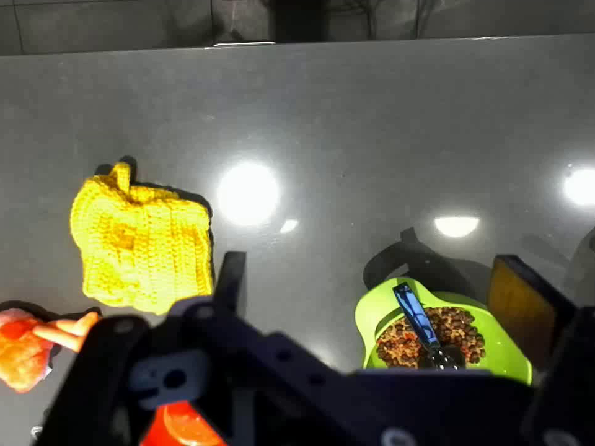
1. How far apart are the surface at 469,49 and the surface at 544,305 in real space, point to point?
43.7 cm
2. Need depth of the surface at 582,168 from the camera.
53.3 cm
3. What's the distance to the surface at 469,49 from the camera position?
49.6 cm
4. Is the surface at 544,305 set back farther from the camera than the surface at 525,211?
no
5. Where along the depth axis is the surface at 116,196, counting from the camera?
51.0 cm
6. In this picture, how far from the camera is the surface at 250,60?
50.2 cm
7. Tell me the distance from the viewpoint to the surface at 179,77.
50.8 cm
